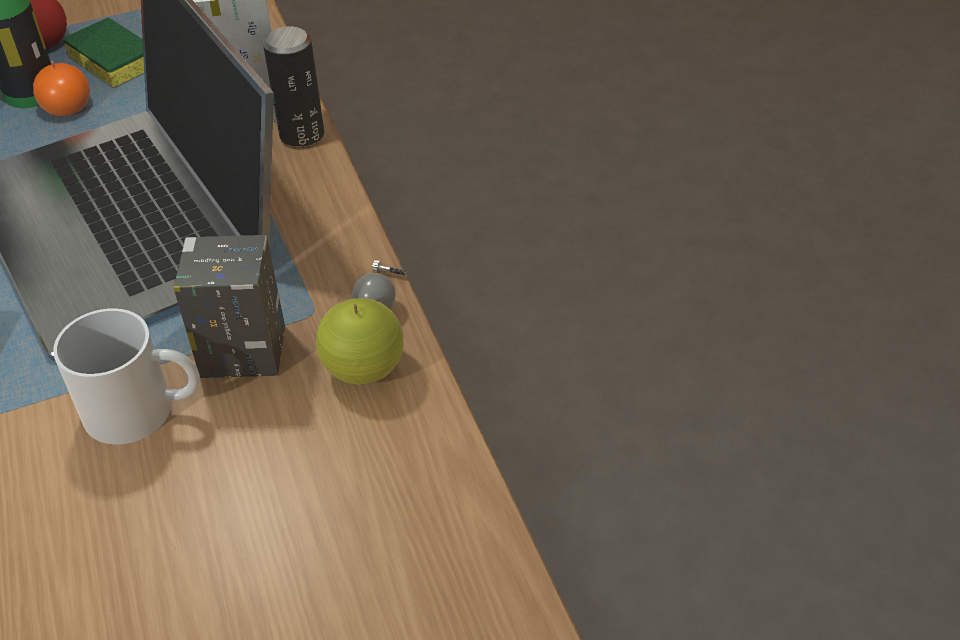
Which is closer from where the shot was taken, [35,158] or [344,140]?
[35,158]

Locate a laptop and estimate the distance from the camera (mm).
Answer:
(141, 181), 1266 mm

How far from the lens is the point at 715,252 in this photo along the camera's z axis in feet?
8.116

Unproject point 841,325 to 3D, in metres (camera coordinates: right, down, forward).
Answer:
(0.740, 0.011, 2.313)

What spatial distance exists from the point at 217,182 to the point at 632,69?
77.39 inches

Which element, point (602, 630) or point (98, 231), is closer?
point (98, 231)

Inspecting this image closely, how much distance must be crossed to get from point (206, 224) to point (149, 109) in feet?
0.742

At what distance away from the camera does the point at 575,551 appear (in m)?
1.948

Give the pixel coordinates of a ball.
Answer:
(375, 289)

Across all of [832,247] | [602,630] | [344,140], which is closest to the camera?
[602,630]

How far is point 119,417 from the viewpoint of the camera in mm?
996

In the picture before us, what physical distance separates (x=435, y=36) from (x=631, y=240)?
967 millimetres

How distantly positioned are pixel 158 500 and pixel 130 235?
1.133 ft

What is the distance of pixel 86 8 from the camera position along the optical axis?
5.103 ft

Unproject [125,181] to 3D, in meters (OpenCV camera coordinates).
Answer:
(-0.397, -0.155, 1.265)

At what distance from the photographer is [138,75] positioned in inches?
56.49

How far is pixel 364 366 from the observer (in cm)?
102.1

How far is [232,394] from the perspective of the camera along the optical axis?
41.74 inches

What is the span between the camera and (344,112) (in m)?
2.866
